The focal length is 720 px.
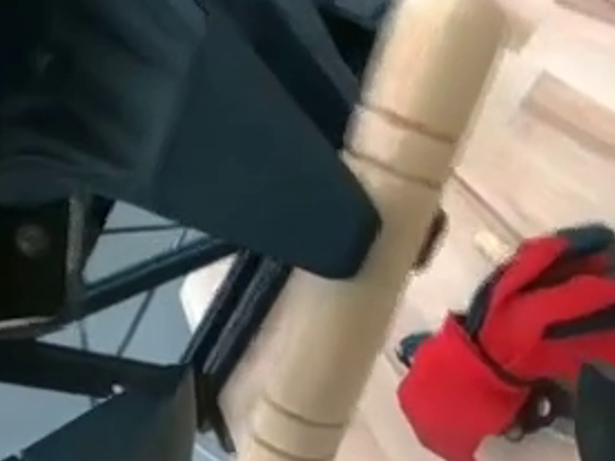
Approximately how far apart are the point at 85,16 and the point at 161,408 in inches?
2.64

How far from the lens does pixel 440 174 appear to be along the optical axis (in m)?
0.10

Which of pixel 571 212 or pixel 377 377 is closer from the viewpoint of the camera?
pixel 571 212

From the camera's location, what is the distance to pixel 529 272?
357 millimetres

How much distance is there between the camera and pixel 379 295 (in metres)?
0.11

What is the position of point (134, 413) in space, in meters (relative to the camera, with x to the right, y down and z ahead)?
(-0.020, 0.021, 0.083)

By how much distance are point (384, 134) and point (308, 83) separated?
3.7 centimetres

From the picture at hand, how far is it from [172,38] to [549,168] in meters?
0.40

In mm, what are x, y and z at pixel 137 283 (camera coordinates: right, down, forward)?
(-148, 47, 632)

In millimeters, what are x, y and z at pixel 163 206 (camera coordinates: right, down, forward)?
(-22, -4, 114)

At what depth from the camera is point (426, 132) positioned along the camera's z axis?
102 mm

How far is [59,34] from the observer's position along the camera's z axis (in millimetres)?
123

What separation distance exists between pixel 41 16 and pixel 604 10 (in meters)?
0.43

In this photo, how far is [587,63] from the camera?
46.5 cm

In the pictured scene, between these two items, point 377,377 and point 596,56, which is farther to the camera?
point 377,377

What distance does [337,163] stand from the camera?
10.3cm

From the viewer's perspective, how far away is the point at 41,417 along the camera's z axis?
3.83 metres

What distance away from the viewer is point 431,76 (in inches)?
3.93

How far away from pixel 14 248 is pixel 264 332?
1.719 ft

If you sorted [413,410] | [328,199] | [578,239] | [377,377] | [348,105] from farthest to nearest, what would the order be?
[377,377] > [413,410] > [578,239] > [348,105] > [328,199]

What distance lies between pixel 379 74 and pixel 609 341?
27.2 cm

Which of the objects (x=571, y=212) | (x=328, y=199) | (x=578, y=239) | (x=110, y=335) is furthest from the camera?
(x=110, y=335)
